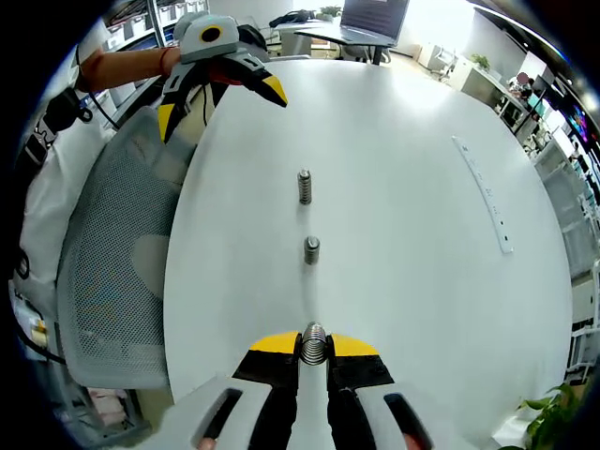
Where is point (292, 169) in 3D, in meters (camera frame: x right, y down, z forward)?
(-0.024, -0.106, 0.288)

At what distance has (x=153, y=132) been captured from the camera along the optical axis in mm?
237

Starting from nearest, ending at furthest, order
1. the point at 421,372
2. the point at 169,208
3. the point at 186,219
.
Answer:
the point at 421,372
the point at 186,219
the point at 169,208

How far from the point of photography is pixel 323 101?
0.364 metres

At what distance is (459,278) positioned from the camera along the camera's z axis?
227 millimetres

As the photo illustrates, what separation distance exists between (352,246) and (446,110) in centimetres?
56.6

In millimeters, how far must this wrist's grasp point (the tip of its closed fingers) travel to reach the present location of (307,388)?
124

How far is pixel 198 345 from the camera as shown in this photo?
0.641ft

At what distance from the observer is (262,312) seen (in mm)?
215

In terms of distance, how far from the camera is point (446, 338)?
0.648 ft

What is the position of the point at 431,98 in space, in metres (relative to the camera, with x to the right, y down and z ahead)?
(0.386, -0.442, 0.418)

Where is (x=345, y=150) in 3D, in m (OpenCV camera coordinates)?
(0.061, -0.148, 0.305)

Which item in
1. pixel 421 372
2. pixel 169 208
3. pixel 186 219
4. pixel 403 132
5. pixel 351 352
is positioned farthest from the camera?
pixel 403 132

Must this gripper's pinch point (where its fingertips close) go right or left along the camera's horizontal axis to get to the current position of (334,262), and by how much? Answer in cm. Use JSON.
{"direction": "right", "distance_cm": 2.6}

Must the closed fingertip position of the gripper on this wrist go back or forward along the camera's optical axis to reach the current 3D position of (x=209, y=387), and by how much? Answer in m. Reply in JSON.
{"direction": "back", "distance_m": 0.080}

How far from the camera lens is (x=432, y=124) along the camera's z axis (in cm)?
35.7

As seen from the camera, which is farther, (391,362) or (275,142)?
(275,142)

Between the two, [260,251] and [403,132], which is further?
[403,132]

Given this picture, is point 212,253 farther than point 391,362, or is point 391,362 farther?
point 212,253

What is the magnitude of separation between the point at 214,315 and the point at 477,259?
1.302 ft

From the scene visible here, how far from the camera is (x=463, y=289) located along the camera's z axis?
22.1cm

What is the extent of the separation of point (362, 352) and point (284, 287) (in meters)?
0.156

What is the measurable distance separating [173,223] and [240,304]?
0.166 metres

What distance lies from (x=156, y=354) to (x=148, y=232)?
18.7cm

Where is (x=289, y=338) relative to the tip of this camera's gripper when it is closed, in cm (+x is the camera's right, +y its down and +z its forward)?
(-1.5, -0.8, -2.8)

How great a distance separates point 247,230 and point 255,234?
14mm

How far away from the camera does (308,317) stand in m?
0.214
